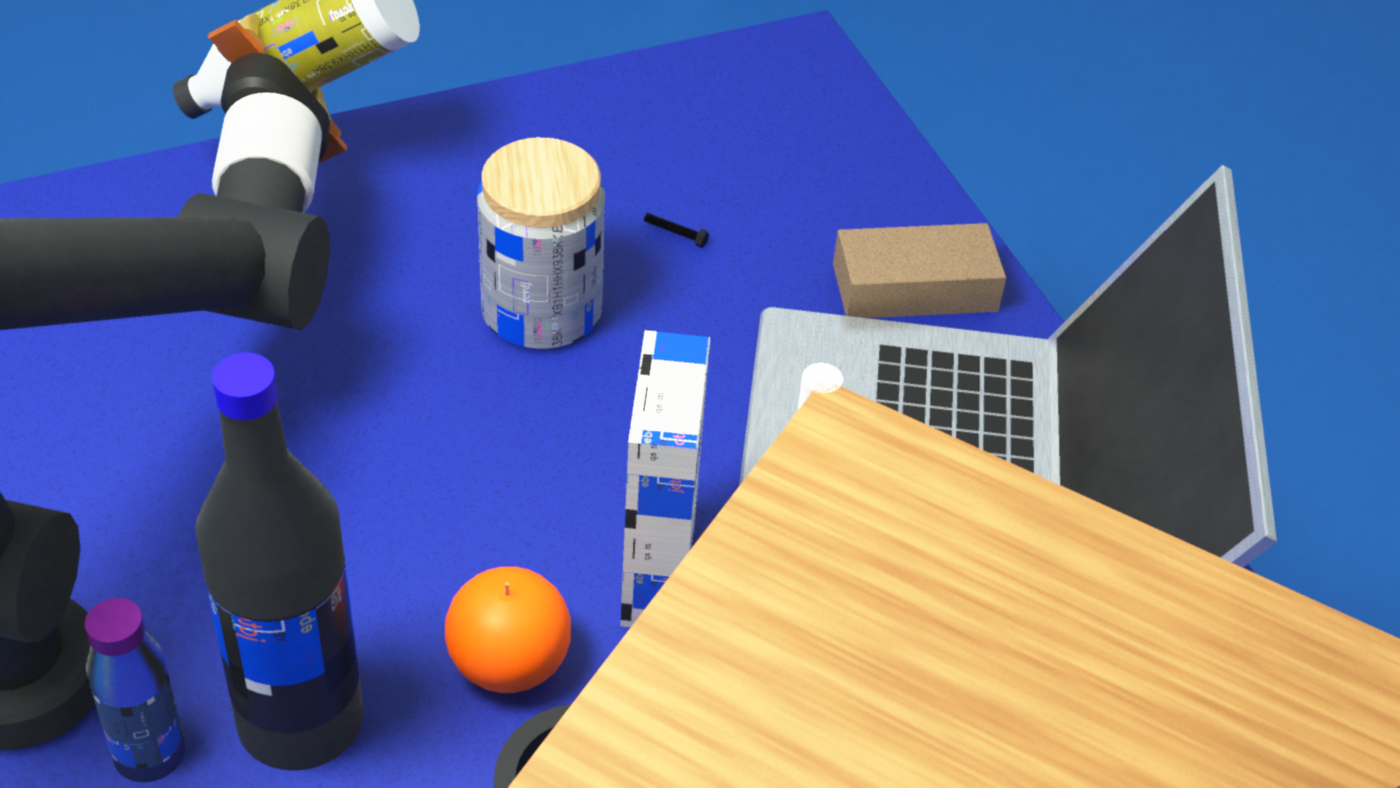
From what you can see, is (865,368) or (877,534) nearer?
(877,534)

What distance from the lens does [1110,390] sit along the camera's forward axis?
1.305m

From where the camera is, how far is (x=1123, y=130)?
282.1cm

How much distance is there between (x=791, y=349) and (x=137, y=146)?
5.104 ft

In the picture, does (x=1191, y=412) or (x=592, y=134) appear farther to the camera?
(x=592, y=134)

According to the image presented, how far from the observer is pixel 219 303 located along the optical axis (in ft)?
3.930

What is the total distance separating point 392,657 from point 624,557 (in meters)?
0.162

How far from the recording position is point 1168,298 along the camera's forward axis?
1.284 metres

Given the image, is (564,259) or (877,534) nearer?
(877,534)

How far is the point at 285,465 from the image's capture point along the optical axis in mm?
1004

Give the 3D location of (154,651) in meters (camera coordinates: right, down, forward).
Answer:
(-0.304, 0.144, 1.085)

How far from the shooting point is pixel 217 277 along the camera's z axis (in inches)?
46.03

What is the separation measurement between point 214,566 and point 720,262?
0.561 meters

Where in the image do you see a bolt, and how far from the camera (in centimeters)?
(678, 229), 148.8 centimeters

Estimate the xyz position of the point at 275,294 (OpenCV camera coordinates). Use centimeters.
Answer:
(-26.8, -6.3, 122.9)

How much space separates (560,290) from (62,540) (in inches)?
15.73

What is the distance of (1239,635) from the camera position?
1.633 feet

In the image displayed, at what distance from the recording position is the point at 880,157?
5.162 feet
